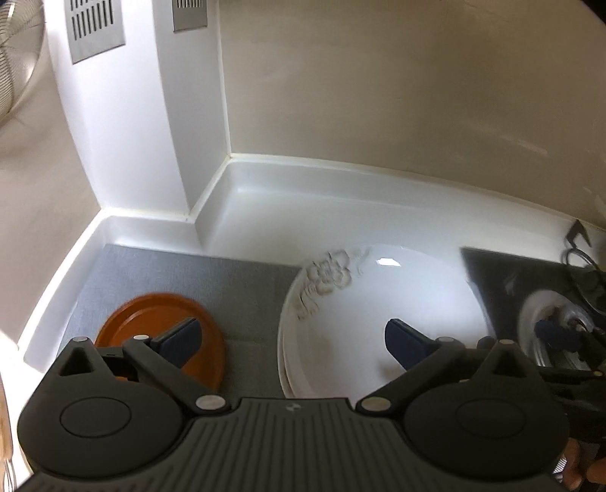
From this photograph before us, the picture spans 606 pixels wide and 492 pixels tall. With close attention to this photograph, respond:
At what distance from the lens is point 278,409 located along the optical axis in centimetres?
5.7

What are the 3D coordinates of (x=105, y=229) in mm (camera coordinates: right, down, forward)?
(-284, -31, 333)

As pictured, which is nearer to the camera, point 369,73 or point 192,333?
point 192,333

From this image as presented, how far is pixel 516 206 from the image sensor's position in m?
0.373

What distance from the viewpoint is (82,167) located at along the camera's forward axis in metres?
0.275

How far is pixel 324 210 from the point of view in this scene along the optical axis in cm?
41.8

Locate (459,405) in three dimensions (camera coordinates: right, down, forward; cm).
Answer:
(4.0, 3.8, 5.2)

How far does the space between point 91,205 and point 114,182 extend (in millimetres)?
60

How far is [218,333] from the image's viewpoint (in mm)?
262

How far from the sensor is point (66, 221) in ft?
0.864

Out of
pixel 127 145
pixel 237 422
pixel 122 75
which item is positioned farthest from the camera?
pixel 127 145

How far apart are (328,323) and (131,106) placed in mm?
305

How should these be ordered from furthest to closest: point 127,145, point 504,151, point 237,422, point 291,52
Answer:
point 504,151
point 291,52
point 127,145
point 237,422

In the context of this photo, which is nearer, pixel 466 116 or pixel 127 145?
pixel 127 145

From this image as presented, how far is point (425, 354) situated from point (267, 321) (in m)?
0.210

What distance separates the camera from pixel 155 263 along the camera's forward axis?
325 mm

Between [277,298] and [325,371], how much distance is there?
0.098 m

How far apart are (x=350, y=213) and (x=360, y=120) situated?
0.141 m

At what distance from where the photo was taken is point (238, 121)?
0.376 meters

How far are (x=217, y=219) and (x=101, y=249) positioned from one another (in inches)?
7.36

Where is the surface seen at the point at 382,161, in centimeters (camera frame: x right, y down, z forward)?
(12.5, -13.4, 39.1)

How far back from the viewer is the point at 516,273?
326mm

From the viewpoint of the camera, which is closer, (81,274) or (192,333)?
(192,333)
